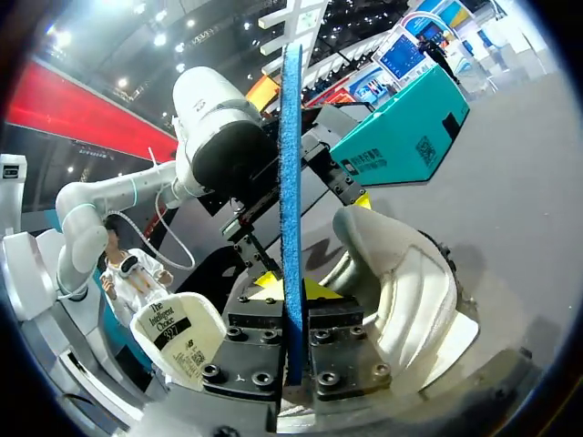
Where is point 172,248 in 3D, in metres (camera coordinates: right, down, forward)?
(-1.872, 0.602, 2.475)

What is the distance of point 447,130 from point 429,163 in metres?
0.106

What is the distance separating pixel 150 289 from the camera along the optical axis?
92.3 cm

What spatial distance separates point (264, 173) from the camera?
0.578 ft

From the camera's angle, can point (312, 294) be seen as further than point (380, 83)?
No

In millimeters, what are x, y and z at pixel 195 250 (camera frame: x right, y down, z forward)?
(-1449, 598, 2489)

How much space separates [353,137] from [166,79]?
5790 millimetres

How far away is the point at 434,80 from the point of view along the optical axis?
265 mm

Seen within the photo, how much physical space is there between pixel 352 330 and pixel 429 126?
362 mm

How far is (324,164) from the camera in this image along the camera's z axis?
6.67 inches

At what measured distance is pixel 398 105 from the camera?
256mm

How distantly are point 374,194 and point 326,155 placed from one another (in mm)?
310

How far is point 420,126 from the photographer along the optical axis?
264mm

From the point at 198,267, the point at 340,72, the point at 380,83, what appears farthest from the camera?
the point at 340,72

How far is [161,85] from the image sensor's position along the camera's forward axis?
3467 millimetres

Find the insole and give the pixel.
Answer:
[291,174]

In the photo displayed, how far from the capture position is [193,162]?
12.5cm

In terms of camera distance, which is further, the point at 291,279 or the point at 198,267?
the point at 198,267

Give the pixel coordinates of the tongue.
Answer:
(178, 341)
